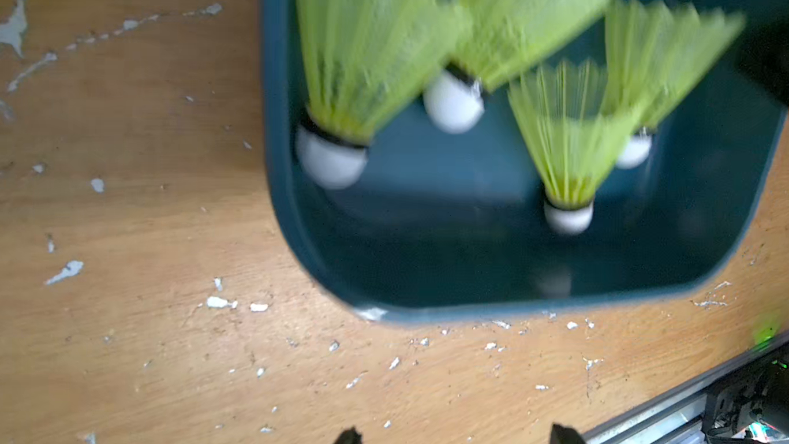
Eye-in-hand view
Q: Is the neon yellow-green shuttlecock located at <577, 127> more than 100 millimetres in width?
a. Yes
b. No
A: b. No
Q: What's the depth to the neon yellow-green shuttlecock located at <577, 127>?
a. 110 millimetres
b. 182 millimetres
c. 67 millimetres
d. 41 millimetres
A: b. 182 millimetres
